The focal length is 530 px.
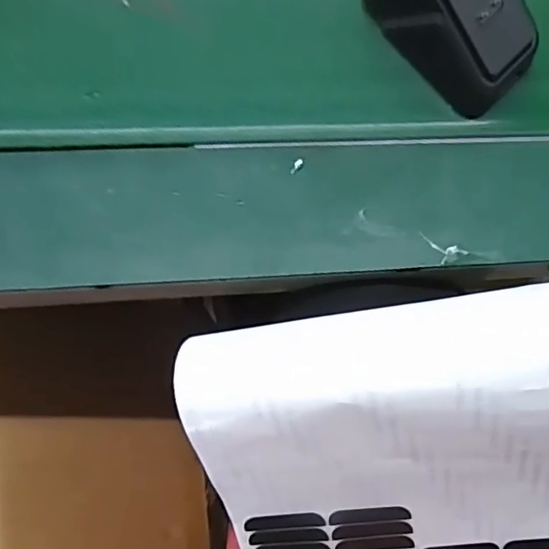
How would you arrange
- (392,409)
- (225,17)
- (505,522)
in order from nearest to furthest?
(392,409) → (505,522) → (225,17)

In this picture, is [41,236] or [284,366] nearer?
[284,366]

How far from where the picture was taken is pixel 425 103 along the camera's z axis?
0.239 metres

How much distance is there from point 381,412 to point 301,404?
0.029m

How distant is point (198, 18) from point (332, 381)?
159mm

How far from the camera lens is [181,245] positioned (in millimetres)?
233

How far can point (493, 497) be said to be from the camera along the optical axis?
0.653 ft

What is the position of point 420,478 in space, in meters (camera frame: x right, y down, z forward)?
(0.060, 0.085, 0.201)

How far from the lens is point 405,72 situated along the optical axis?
0.802ft

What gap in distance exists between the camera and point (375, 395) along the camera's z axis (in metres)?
0.178

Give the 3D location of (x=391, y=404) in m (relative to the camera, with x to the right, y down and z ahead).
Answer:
(0.041, 0.046, 0.178)

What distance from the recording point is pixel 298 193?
23.0 centimetres

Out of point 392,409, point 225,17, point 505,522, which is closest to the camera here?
point 392,409

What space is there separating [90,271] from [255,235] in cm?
6.5

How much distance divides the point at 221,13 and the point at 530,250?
16.0 centimetres

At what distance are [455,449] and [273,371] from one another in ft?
0.249

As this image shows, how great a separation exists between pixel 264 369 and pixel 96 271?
8.0 cm

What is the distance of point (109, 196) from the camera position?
236mm

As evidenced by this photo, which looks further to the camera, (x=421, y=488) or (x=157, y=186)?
(x=157, y=186)

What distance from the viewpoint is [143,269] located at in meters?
0.234

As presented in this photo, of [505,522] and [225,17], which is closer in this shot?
[505,522]

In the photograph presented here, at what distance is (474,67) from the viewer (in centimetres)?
21.6

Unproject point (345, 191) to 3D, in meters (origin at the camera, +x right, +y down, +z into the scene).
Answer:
(0.032, -0.032, 0.228)
